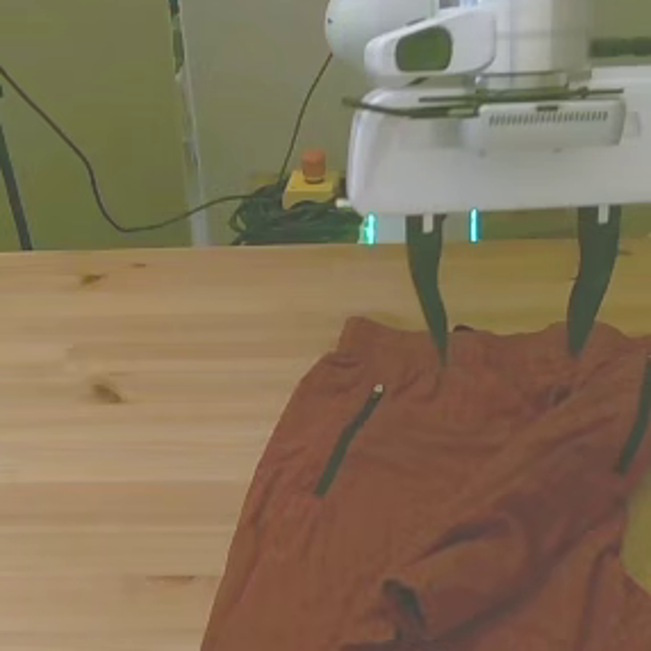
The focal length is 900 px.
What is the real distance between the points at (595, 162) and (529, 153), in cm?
4.0
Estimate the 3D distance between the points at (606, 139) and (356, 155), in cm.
14.7
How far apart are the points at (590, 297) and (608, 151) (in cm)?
9.1
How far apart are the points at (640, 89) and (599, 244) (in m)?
0.093
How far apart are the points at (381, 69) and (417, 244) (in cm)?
11.1
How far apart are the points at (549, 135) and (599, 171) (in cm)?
3.7
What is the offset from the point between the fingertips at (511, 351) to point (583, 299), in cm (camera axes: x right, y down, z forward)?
4.0, -3.4, -2.1
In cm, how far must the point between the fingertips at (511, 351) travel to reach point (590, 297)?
6.0
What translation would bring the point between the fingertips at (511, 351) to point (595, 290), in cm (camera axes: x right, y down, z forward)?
4.7, -3.9, -2.2
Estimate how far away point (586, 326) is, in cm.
56.6
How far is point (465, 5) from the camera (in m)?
0.493
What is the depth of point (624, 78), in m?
0.516
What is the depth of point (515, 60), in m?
0.488
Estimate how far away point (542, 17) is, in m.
0.480
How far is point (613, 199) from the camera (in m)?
0.537
